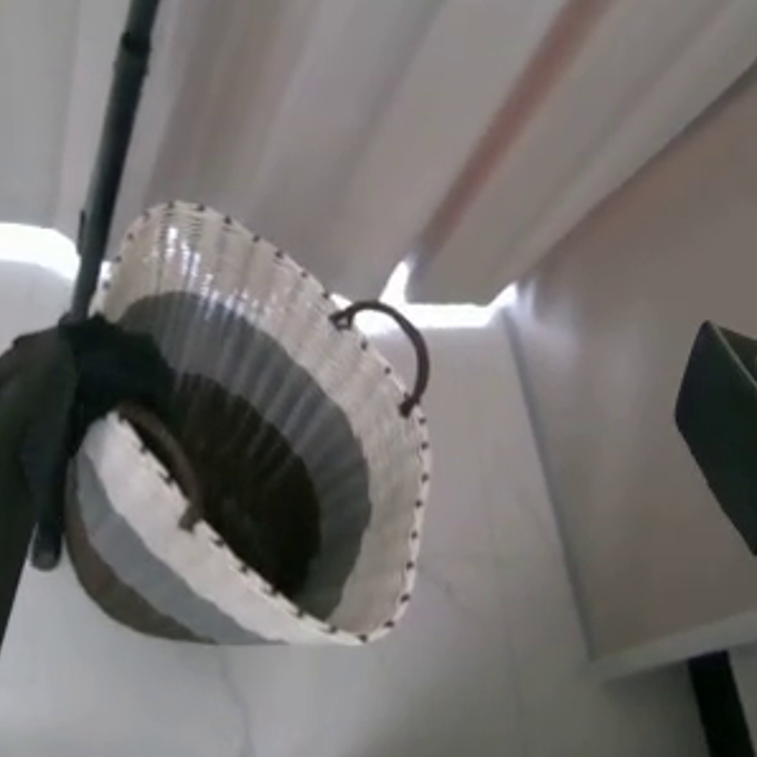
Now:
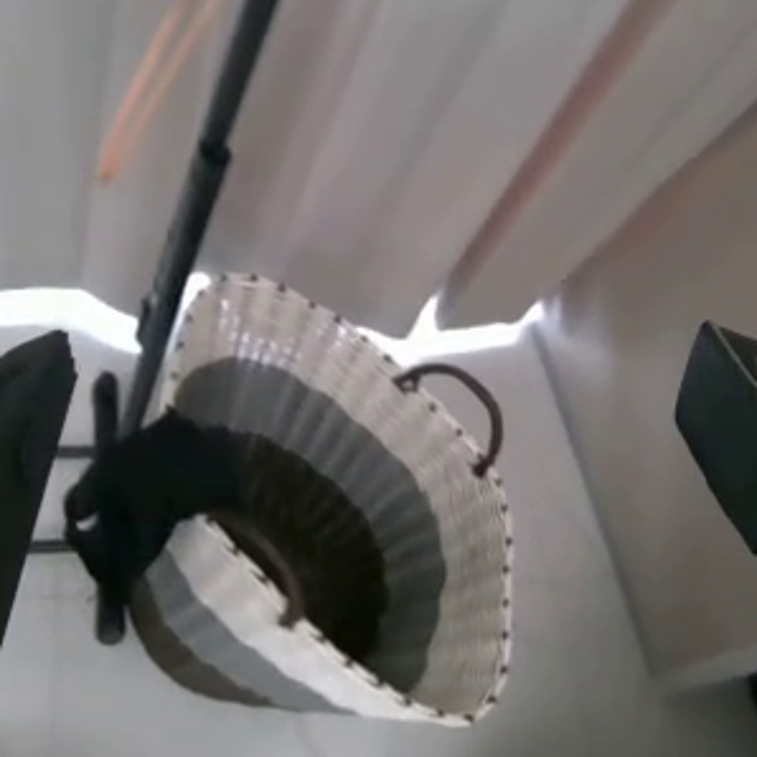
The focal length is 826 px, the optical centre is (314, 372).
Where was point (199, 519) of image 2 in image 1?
[111, 417]
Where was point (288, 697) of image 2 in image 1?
[203, 623]
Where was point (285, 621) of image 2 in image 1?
[186, 523]
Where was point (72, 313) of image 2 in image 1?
[44, 252]
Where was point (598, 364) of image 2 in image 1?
[565, 351]
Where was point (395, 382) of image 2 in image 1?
[331, 320]
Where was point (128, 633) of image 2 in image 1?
[62, 558]
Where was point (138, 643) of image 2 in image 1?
[70, 569]
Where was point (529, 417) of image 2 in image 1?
[494, 402]
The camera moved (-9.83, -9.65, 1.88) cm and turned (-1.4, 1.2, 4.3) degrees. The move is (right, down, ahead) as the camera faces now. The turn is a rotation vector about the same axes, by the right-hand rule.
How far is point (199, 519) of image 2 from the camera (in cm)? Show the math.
Match in image 1: (111, 417)
Lens distortion: small
Corrected for the turn = (111, 417) rotated by (1.4, -1.2, -4.3) degrees = (96, 413)
Parallax in y = 413 - 519 = -106 px
Pixels from centre = 413 - 372 = 41 px
Depth = (focal length * move down - pixels from centre * move ahead) / parallax = (826 * (-9.65) - 41 * 1.88) / (-106) = (-7970.9 - 77.08) / (-106) = -8047.98 / (-106) = 75.9 cm
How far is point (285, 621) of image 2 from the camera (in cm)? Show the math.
Match in image 1: (186, 523)
Lens distortion: small
Corrected for the turn = (186, 523) rotated by (1.4, -1.2, -4.3) degrees = (180, 513)
Parallax in y = 513 - 621 = -108 px
Pixels from centre = 513 - 372 = 141 px
Depth = (focal length * move down - pixels from centre * move ahead) / parallax = (826 * (-9.65) - 141 * 1.88) / (-108) = (-7970.9 - 265.08) / (-108) = -8235.98 / (-108) = 76.3 cm
